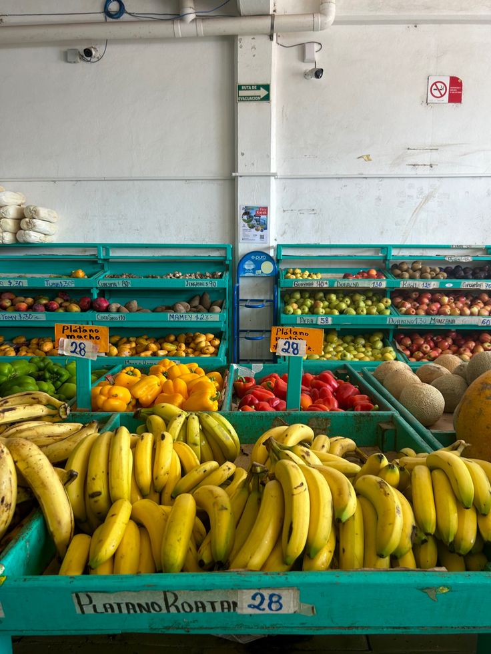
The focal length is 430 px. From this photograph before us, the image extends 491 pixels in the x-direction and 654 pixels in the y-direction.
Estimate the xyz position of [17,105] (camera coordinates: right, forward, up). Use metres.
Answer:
(-2.89, 5.42, 2.81)

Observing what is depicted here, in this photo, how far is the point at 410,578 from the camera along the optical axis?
1.03 metres

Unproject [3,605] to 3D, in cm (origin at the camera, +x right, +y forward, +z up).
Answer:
(-59, 104, -68)

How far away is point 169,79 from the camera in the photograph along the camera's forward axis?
17.3ft

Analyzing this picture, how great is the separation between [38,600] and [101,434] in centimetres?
57

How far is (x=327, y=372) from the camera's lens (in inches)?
116

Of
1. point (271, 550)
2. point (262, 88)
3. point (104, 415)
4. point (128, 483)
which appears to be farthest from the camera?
point (262, 88)

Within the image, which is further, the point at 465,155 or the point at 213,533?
the point at 465,155

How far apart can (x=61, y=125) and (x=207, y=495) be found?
18.4ft

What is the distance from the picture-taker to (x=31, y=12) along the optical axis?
5.14 meters

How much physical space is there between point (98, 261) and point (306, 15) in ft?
12.4

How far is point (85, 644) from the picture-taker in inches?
59.2

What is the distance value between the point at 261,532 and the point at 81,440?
74 cm

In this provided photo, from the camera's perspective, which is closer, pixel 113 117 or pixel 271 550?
pixel 271 550

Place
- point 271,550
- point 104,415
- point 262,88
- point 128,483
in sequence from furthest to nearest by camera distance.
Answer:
1. point 262,88
2. point 104,415
3. point 128,483
4. point 271,550

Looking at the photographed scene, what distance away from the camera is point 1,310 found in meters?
4.91

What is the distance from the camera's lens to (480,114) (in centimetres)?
524

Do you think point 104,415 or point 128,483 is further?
point 104,415

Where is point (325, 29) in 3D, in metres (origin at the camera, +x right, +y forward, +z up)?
(0.95, 5.07, 3.52)

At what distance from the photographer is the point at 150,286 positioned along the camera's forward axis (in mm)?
4926

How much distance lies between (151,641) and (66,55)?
6.15 meters

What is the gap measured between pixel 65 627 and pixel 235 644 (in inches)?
27.7

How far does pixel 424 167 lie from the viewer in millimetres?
5383
